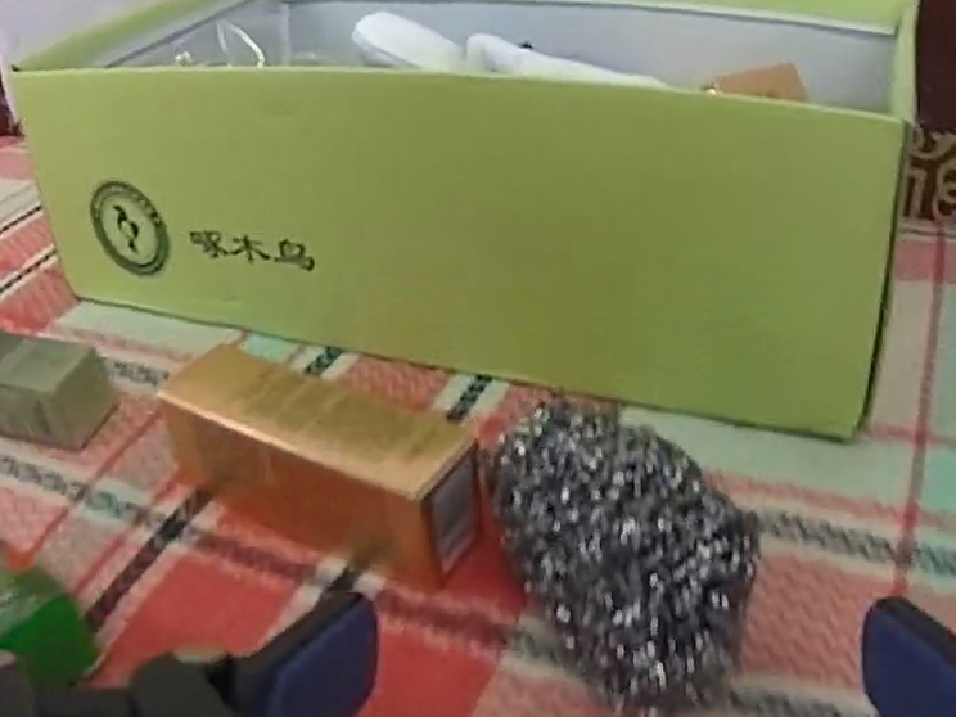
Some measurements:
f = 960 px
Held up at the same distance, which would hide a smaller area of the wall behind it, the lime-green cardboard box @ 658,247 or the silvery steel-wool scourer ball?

The silvery steel-wool scourer ball.

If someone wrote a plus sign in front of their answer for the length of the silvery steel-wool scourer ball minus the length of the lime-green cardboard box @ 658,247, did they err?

Yes.

